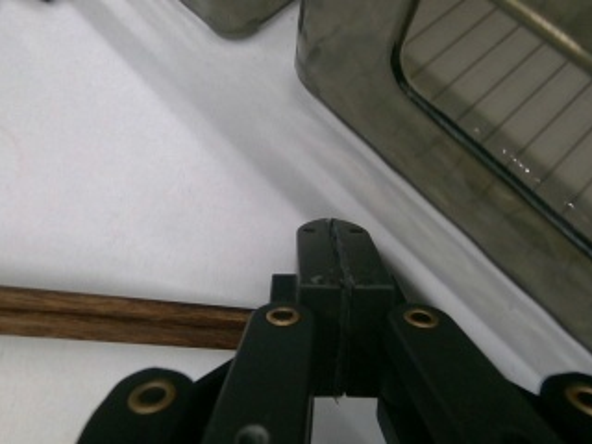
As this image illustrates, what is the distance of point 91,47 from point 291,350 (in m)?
0.128

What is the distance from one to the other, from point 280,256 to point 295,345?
53 mm

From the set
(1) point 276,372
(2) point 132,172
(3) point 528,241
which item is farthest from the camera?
(2) point 132,172

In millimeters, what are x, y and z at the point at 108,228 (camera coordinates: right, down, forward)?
(-53, 2, 113)

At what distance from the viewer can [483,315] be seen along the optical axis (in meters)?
0.109

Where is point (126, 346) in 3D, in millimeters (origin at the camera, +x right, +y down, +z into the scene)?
(-42, 31, 100)

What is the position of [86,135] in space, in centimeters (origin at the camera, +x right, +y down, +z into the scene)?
(-6.5, -2.7, 12.2)

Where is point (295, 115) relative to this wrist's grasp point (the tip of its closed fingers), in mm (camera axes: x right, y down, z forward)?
(-7, -40, 15)

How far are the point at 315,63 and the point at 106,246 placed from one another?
0.079 m

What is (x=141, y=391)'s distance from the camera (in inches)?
2.10

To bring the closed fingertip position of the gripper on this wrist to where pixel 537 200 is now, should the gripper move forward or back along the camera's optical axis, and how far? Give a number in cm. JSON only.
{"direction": "back", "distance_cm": 2.6}

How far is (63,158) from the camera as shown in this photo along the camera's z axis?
0.392 ft

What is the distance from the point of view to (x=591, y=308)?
0.313 feet

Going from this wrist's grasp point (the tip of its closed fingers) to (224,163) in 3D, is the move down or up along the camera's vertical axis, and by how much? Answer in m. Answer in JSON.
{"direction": "up", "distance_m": 0.024}

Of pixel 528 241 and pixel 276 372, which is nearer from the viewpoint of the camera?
pixel 276 372

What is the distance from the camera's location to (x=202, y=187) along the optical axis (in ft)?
0.387

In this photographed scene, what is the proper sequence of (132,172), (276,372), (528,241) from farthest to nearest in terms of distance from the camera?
1. (132,172)
2. (528,241)
3. (276,372)

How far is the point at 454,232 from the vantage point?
11.6 centimetres

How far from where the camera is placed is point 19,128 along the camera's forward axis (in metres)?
0.122

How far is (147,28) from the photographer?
13.7cm

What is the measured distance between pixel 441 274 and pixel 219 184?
2.69 inches

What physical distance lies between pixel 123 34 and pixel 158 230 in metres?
0.073

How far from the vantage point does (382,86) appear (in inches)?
3.94

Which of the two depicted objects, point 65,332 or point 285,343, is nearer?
point 285,343

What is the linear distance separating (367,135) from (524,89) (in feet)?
0.177

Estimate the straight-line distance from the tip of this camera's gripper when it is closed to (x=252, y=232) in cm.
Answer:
1.9

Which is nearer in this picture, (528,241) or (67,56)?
(528,241)
